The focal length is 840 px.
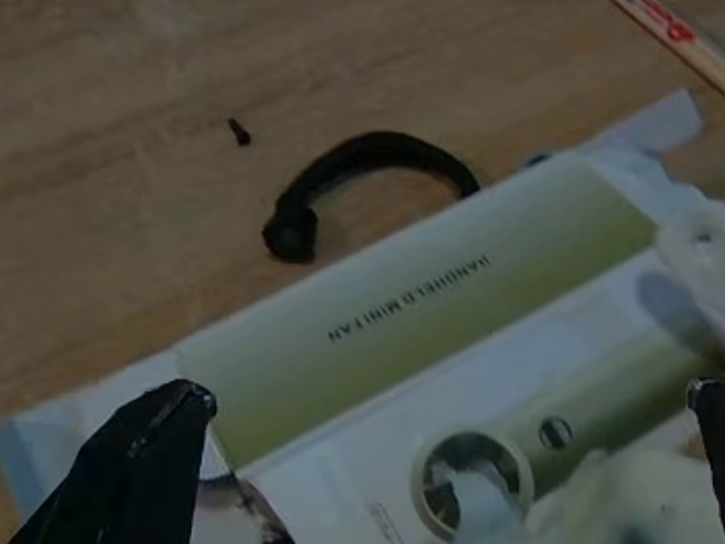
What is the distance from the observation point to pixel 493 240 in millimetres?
228

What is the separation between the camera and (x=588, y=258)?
0.22 meters

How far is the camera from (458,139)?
12.13 inches

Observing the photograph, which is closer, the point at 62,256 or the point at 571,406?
the point at 571,406

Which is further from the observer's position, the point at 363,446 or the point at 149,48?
the point at 149,48

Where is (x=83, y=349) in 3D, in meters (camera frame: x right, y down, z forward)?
(-0.090, 0.025, 0.269)

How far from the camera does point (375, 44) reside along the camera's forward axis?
13.55 inches

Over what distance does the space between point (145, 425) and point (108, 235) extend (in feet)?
0.73

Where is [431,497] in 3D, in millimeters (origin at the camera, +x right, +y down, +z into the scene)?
(16, 53, 195)

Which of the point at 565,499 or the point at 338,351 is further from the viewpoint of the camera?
the point at 338,351

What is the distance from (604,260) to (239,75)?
185 mm

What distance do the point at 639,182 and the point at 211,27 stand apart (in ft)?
0.69

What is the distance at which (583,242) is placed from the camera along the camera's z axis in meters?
0.23

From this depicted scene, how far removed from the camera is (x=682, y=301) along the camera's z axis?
214 millimetres

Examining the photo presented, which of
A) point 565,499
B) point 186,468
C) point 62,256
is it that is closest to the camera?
point 186,468

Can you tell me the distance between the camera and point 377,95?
1.067ft

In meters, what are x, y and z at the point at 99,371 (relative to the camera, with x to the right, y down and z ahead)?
(-0.083, 0.032, 0.263)

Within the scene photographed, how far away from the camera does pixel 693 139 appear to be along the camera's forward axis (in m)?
0.30

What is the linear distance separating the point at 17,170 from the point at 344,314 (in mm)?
175

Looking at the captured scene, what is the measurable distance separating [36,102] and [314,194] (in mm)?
136

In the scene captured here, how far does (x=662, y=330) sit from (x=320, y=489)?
0.09 m

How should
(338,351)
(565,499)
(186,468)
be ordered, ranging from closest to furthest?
(186,468)
(565,499)
(338,351)

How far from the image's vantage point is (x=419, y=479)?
0.645 ft
